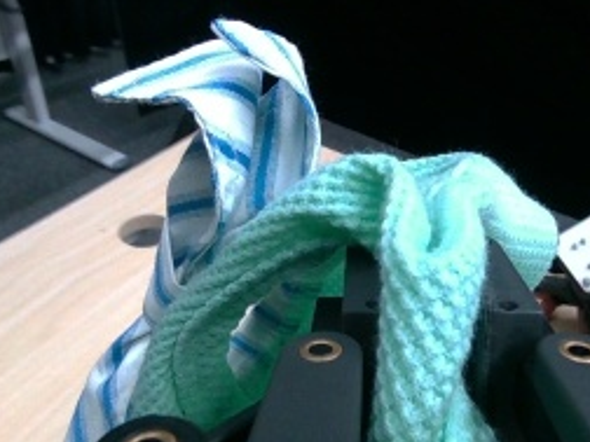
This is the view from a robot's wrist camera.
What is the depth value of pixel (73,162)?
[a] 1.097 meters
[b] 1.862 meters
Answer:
b
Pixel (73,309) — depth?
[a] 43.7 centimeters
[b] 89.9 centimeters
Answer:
a
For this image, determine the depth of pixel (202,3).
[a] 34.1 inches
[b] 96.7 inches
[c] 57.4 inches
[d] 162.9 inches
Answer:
c
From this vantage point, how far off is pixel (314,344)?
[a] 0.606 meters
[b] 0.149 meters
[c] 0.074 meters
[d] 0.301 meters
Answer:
c
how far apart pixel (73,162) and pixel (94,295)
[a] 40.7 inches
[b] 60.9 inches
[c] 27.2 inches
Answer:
b
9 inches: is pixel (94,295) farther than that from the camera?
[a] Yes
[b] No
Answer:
a
